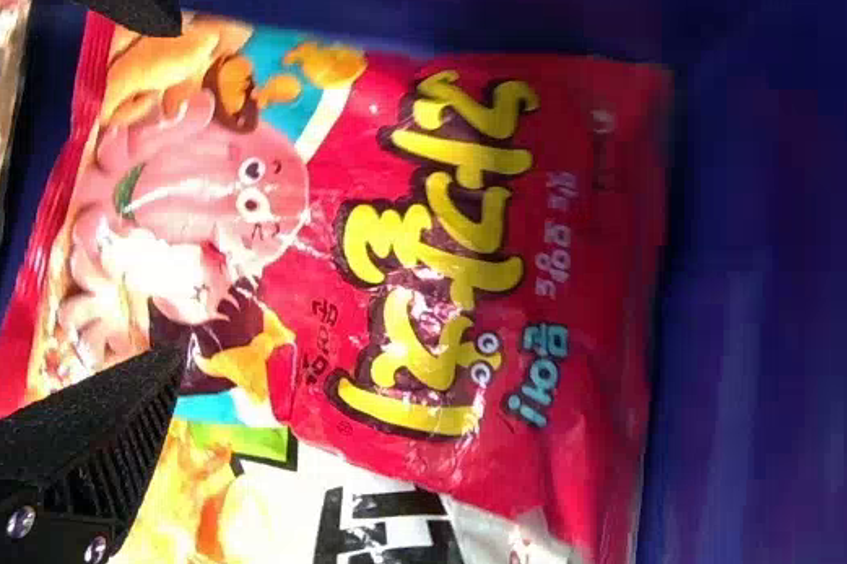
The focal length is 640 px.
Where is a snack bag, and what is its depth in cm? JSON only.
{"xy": [392, 251], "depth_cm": 20.8}
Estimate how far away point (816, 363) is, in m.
0.158
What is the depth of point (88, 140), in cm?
22.9
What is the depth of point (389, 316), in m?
0.207
